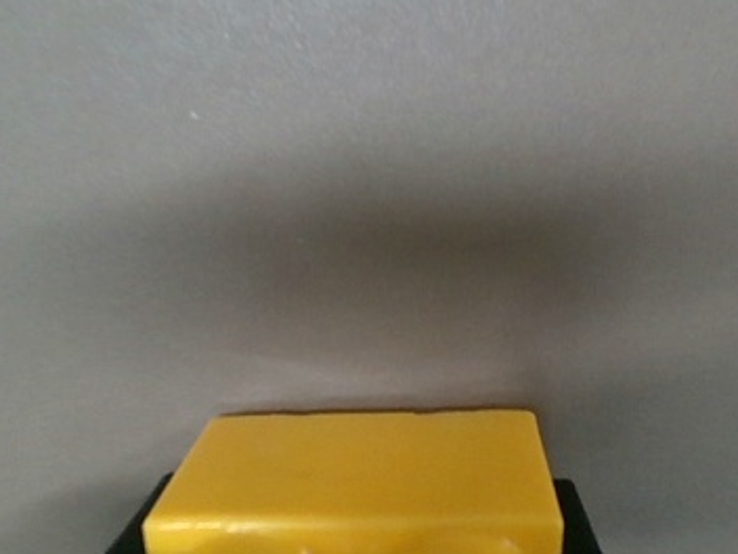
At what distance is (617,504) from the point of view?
162 mm

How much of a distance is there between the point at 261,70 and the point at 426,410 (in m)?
0.07

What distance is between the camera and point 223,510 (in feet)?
0.42

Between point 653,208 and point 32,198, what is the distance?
4.51 inches

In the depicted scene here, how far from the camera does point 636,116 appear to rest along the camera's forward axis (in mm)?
143

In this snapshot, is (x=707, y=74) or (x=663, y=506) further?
(x=663, y=506)

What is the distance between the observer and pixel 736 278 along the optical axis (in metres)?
0.15

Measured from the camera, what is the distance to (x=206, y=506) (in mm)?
130

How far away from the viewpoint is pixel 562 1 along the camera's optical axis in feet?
0.46

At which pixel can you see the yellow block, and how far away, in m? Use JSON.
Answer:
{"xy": [351, 489], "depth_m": 0.131}

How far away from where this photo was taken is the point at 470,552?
11.9 cm

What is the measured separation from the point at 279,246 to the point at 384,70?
38 millimetres

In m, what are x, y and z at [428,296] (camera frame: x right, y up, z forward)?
(0.011, -0.004, 0.153)

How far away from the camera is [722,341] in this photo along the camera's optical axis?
0.15m

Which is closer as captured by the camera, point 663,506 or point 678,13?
point 678,13

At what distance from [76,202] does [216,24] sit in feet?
0.14

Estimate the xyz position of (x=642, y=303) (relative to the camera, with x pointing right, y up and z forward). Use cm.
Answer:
(5.2, -0.5, 15.2)
